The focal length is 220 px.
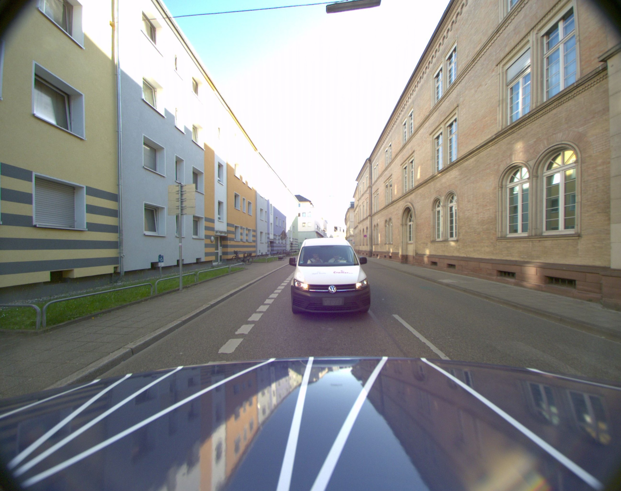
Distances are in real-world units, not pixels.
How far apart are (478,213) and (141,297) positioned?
13.2 meters

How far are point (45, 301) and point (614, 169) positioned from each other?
14326 mm

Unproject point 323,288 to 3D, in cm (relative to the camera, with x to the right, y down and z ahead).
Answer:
(24, 80, 435)

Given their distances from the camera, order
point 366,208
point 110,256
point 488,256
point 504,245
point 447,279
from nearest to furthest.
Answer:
point 110,256, point 504,245, point 488,256, point 447,279, point 366,208

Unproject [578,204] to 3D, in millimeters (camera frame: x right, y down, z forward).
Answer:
(7340, -1181, 6003)

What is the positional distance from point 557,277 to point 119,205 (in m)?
14.4

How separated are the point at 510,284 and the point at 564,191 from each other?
338cm

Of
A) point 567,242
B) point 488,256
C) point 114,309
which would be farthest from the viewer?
point 488,256

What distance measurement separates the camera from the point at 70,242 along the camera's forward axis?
6.29 meters

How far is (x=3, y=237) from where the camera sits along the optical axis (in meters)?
4.93

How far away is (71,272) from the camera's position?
629 cm

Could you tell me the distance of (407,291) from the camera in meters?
8.17

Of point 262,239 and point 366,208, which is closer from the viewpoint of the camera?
point 262,239

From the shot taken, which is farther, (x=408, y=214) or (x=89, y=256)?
(x=408, y=214)

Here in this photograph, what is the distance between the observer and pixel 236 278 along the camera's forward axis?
10.9 m

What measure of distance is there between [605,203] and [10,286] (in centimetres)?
1441

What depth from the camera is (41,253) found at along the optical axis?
18.4ft

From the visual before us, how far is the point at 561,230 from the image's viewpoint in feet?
21.7

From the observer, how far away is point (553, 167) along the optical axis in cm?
697

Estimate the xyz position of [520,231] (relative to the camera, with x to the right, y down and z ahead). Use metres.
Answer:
(7.67, -0.61, 8.03)

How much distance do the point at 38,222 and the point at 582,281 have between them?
14.6 m

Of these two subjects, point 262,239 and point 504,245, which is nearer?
point 504,245

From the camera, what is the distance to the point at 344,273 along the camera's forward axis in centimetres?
507
